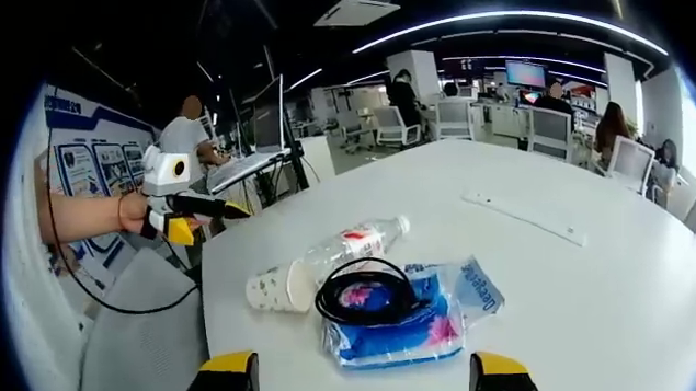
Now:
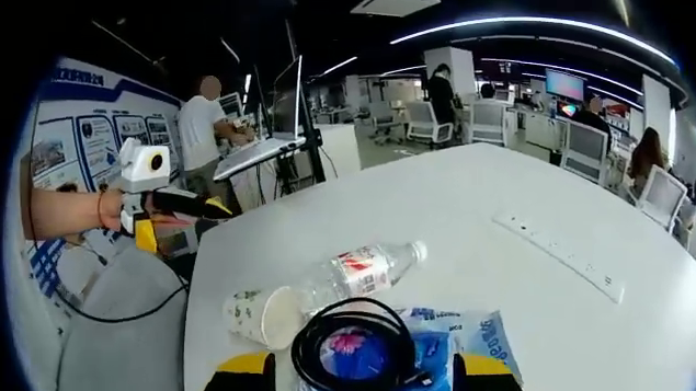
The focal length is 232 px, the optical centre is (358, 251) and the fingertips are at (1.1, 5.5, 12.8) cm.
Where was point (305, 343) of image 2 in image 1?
[326, 294]
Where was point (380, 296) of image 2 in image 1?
[379, 257]
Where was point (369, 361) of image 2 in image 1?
[380, 303]
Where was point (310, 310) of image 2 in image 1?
[321, 279]
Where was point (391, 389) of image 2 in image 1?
[401, 315]
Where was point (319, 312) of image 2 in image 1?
[332, 273]
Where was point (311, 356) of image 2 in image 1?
[333, 302]
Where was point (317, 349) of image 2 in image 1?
[336, 299]
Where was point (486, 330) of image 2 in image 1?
[466, 272]
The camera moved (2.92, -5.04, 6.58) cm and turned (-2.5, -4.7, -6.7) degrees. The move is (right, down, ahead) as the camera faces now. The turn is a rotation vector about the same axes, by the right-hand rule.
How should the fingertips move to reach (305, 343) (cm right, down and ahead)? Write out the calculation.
Same point in image 1: (326, 294)
Lens distortion: too large to triangulate
Depth ≈ 20.4 cm
Right of the camera ≈ -5.1 cm
Down from the camera ≈ 8.7 cm
Offset = (right, down, depth) − fingertips = (-5.1, 8.7, 20.4) − (1.1, 5.5, 12.8) = (-6.2, 3.2, 7.6) cm
Between the fingers? no
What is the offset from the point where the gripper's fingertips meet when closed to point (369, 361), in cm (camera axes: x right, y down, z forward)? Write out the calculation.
Same point in image 1: (380, 303)
Lens distortion: too large to triangulate
Depth ≈ 20.3 cm
Right of the camera ≈ 1.1 cm
Down from the camera ≈ 10.5 cm
Offset = (right, down, depth) − fingertips = (1.1, 10.5, 20.3) − (1.1, 5.5, 12.8) = (0.0, 5.0, 7.5) cm
Between the fingers? no
